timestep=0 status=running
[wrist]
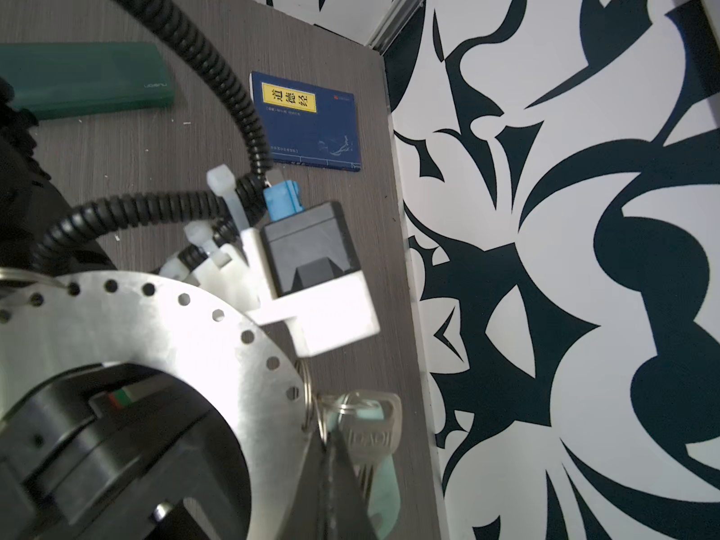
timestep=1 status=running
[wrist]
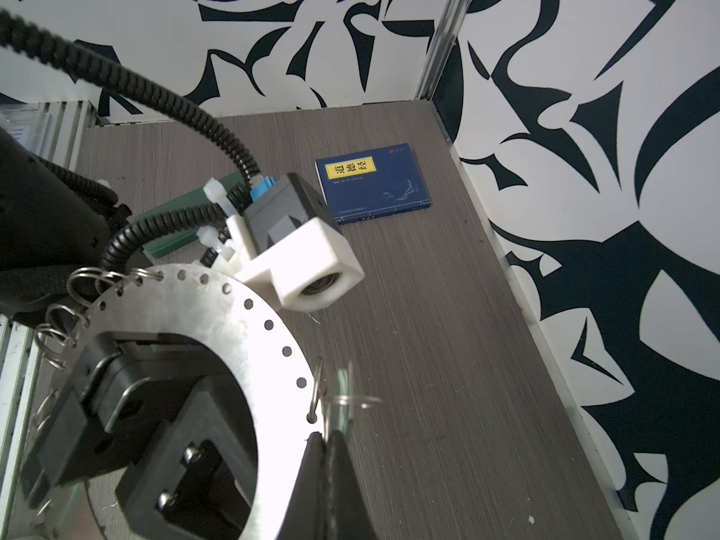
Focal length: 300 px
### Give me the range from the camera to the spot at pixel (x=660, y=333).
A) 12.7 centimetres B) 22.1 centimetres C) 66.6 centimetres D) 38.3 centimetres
D

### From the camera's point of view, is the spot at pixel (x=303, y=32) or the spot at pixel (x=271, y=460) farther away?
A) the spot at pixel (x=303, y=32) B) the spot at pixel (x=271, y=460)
A

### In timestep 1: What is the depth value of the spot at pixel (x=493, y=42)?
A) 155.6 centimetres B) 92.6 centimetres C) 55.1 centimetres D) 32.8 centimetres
C

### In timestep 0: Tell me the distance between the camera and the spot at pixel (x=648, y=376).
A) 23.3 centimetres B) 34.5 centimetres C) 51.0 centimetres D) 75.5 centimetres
B

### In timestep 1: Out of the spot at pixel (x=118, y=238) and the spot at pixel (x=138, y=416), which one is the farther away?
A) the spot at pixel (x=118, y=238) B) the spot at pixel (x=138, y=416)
A

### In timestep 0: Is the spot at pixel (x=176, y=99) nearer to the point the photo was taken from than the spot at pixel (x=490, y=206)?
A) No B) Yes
B

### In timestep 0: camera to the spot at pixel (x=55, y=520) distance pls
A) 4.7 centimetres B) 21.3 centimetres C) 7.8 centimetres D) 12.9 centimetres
C

